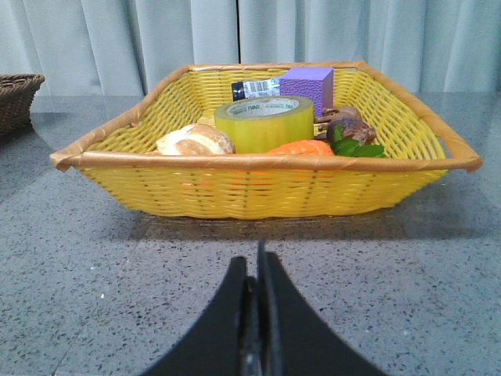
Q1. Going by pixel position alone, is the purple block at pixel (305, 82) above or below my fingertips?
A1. above

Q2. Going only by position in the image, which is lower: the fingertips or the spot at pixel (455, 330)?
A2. the spot at pixel (455, 330)

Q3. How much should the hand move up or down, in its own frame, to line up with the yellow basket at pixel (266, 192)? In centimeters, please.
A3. 3.5 cm down

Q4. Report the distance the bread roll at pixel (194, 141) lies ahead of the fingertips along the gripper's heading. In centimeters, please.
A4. 23.0 cm

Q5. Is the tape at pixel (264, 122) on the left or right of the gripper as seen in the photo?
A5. right

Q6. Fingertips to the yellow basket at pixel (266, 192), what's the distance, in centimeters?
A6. 16.2 cm

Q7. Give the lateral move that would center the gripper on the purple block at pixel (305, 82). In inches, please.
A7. 2.7 in to the right

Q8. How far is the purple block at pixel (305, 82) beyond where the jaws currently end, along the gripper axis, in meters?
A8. 0.421 m

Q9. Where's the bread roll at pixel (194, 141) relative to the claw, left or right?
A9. left

